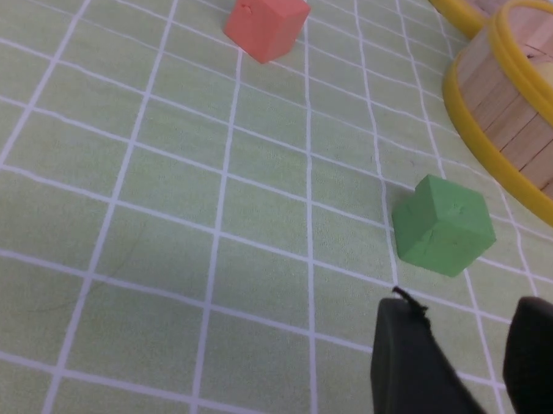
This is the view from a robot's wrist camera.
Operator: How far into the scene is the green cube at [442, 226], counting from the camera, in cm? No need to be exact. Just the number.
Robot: 27
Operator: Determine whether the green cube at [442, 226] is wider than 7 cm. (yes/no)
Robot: No
